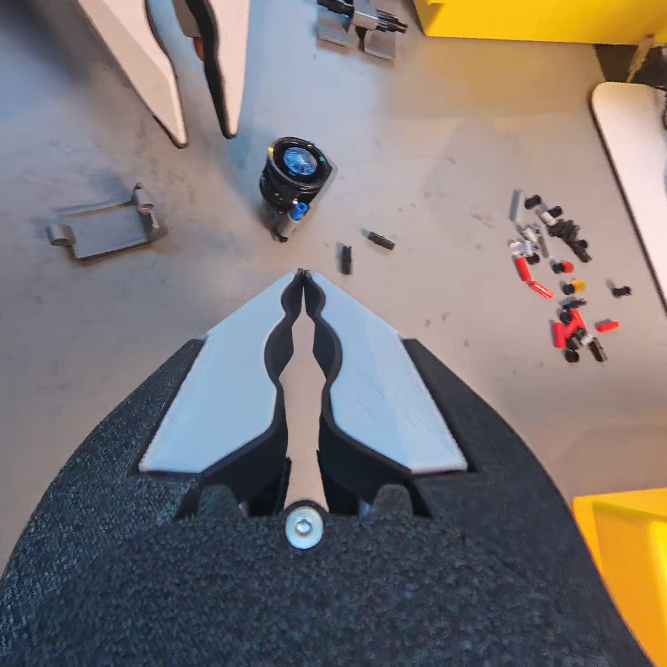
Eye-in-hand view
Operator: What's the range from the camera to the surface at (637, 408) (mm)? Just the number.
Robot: 244
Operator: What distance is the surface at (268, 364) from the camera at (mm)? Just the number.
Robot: 87
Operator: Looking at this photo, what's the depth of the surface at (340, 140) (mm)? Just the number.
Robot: 202
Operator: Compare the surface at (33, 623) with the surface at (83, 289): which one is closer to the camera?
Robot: surface at (33, 623)
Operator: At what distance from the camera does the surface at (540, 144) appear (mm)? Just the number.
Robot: 256
